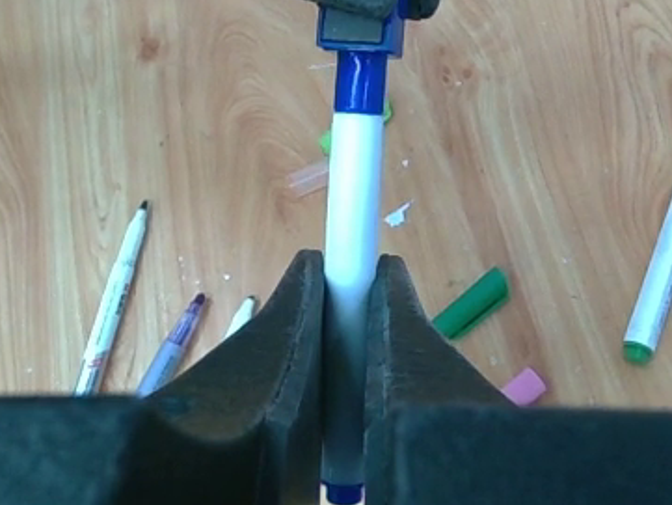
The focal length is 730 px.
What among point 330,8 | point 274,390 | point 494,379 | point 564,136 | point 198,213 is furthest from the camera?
point 198,213

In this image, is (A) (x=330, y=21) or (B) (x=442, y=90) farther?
(B) (x=442, y=90)

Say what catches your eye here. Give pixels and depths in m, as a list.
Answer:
- blue pen cap (356,28): 0.116 m
- white-barrelled marker (354,183): 0.120 m

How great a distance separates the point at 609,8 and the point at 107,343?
0.301 meters

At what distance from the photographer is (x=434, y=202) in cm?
34.7

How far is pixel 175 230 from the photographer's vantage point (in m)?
0.367

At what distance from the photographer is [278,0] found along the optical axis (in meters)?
0.397

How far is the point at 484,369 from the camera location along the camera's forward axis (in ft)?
1.055

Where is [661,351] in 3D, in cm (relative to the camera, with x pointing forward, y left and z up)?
(31.0, -14.1, -4.3)

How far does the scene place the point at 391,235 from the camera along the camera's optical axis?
13.65 inches

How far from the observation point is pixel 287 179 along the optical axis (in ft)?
1.195

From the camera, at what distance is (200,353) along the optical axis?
34.7 centimetres

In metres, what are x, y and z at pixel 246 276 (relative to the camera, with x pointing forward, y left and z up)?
(0.354, 0.042, -0.011)

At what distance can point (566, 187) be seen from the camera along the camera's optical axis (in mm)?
338

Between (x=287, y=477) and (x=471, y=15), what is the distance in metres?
0.348

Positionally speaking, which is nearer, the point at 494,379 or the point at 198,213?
the point at 494,379

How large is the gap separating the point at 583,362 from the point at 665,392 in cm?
3.5

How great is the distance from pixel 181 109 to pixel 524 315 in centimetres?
20.7
